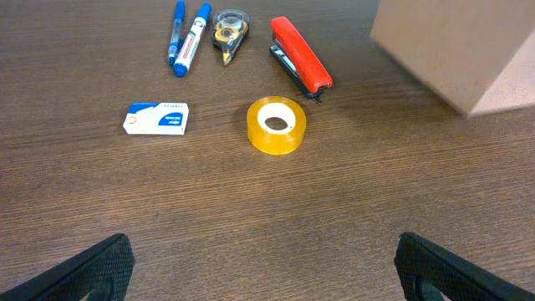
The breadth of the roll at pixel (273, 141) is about 5 cm.
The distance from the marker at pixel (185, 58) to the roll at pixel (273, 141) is 14 cm.
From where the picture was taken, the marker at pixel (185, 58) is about 29 cm away.
